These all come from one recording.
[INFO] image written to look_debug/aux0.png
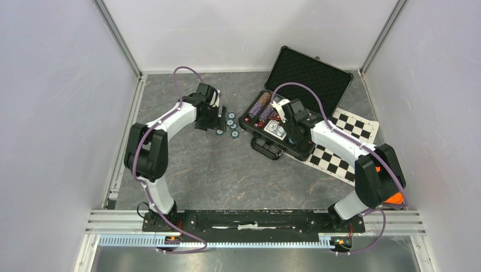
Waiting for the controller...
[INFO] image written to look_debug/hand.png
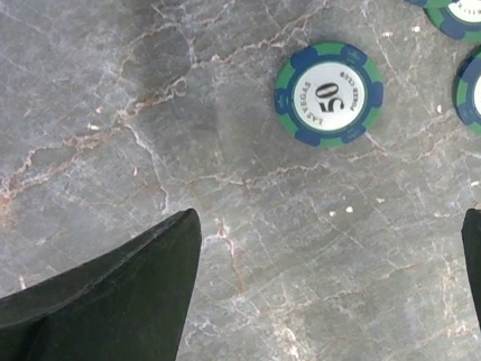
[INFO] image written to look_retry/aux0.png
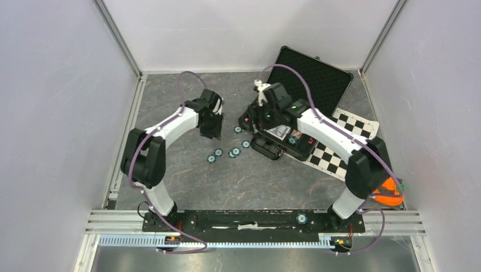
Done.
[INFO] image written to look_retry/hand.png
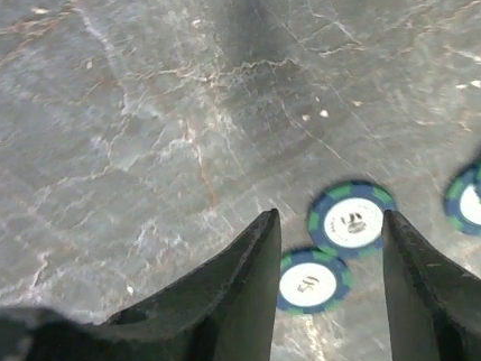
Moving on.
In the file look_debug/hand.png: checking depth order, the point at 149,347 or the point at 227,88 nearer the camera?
the point at 149,347

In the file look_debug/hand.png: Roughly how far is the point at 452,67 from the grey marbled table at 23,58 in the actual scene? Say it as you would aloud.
fifteen centimetres

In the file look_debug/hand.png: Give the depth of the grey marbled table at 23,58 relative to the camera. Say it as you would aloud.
seventeen centimetres

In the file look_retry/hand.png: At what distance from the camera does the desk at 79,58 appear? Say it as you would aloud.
eighteen centimetres

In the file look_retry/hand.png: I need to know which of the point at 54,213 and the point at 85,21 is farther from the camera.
the point at 54,213

